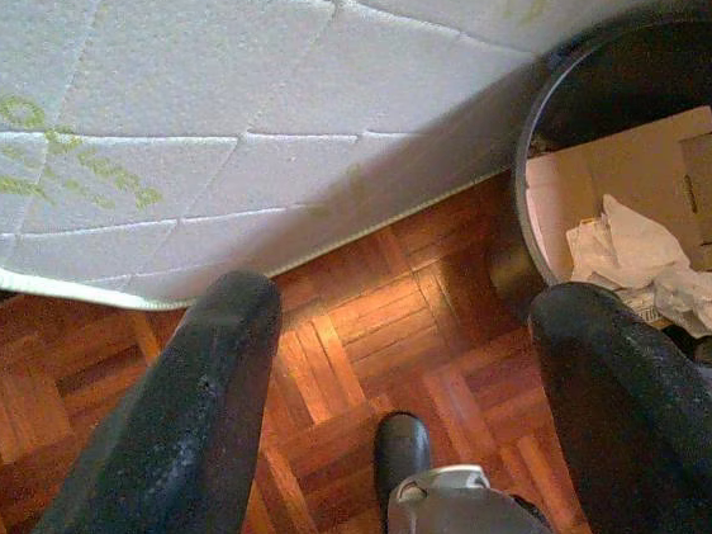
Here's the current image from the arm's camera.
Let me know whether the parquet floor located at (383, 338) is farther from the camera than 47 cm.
Yes.
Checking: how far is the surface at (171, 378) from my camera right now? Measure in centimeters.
6.5
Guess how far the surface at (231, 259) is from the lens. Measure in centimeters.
55.8
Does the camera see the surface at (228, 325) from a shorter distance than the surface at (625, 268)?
Yes.
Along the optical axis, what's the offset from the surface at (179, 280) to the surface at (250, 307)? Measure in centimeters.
-46.7
